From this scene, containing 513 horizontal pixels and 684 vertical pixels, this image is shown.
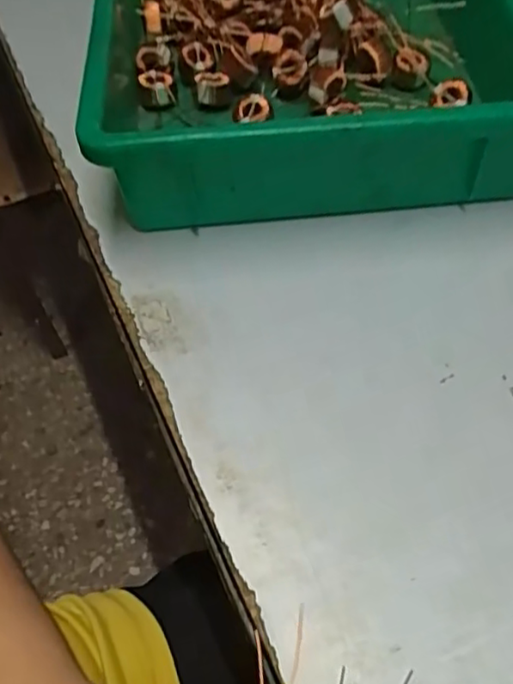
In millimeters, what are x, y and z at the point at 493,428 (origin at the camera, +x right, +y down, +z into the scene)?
(104, 38, 261)

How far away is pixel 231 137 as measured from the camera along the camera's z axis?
300 mm

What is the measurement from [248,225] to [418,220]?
0.310ft

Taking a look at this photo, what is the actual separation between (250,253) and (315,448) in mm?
129

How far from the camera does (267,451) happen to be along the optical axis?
0.260 metres

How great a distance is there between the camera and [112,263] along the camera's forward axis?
340 mm

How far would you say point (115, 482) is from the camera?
1062mm

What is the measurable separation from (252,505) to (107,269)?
0.520 ft

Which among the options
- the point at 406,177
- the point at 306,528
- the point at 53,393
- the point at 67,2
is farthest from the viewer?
the point at 53,393

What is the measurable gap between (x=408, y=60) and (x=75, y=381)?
96.9cm

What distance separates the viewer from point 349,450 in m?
0.260

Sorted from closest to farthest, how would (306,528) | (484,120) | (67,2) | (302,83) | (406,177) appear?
(306,528) < (484,120) < (406,177) < (302,83) < (67,2)

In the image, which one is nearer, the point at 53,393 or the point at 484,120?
the point at 484,120

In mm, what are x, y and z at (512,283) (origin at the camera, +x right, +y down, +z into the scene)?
(130, -29, 311)

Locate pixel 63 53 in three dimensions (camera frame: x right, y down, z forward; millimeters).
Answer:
(-221, -327, 789)

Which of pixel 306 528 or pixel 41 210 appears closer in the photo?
pixel 306 528

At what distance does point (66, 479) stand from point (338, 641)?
0.956 metres

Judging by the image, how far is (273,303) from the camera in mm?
323

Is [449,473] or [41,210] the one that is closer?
[449,473]

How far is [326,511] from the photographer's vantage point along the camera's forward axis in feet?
0.788

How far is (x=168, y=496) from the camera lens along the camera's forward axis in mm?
1023

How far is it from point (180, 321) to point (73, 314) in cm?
116.3

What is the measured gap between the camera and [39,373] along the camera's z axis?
4.059 feet
